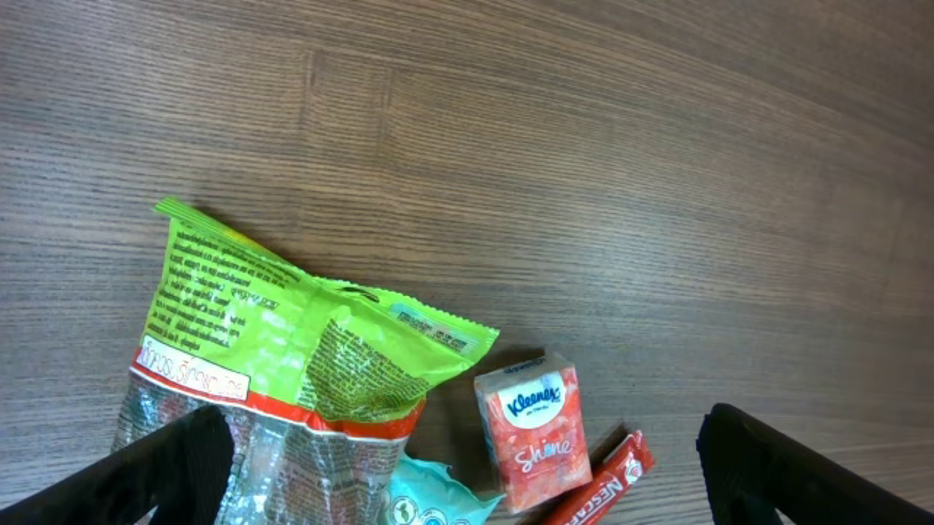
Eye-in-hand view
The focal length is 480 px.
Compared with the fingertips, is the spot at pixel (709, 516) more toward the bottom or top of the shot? bottom
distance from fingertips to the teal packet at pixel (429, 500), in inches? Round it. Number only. 6
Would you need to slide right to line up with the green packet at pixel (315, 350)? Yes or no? no
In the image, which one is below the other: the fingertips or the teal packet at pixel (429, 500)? the teal packet at pixel (429, 500)
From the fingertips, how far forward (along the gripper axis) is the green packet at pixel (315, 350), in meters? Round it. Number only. 0.08
